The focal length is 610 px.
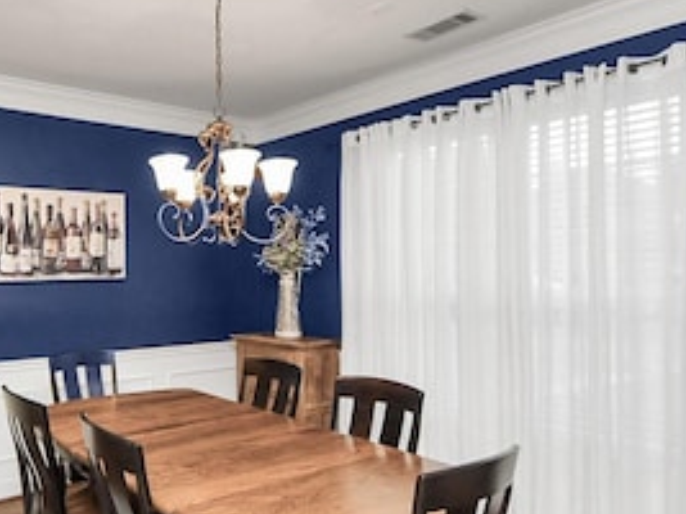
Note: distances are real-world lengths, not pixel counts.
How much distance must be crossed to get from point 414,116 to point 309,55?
78 cm

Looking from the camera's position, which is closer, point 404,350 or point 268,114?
point 404,350

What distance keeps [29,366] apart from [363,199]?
8.14ft

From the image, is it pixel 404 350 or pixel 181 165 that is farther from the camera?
pixel 404 350

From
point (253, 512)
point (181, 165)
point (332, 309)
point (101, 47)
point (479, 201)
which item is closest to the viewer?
point (253, 512)

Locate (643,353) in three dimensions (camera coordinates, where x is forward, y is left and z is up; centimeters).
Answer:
(325, -126, -44)

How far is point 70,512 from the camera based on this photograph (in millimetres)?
2321

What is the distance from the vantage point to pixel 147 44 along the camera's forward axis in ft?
10.5

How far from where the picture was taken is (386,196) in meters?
4.14

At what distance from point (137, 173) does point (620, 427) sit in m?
3.25

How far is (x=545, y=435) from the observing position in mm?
3479

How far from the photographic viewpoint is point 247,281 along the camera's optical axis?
507 cm

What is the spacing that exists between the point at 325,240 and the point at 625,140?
1.97 metres

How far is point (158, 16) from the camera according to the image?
2.86m

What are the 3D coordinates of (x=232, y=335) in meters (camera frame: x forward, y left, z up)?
(5.04, 0.97, -0.65)

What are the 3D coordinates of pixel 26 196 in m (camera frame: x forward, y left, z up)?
(3.63, 2.08, 0.40)

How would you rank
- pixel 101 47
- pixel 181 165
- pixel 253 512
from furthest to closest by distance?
pixel 101 47 > pixel 181 165 > pixel 253 512

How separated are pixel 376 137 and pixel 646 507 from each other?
7.88 ft

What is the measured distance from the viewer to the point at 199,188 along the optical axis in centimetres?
245

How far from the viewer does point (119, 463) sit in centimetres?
162

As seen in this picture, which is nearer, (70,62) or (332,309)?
(70,62)

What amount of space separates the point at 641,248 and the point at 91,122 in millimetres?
3274

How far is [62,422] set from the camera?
2413 mm
